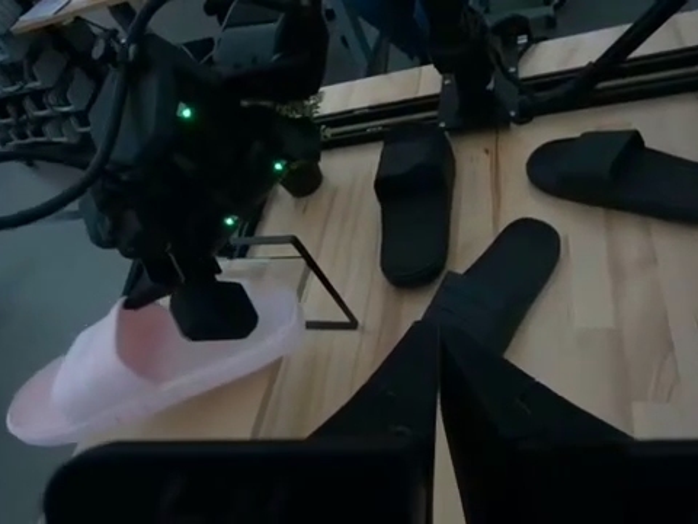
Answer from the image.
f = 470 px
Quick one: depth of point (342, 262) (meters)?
approximately 0.67 meters

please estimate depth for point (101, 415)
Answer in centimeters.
approximately 41 centimeters

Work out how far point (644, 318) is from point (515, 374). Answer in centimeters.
approximately 49 centimeters

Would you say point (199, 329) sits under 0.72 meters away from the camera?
yes

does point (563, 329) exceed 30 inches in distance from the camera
no

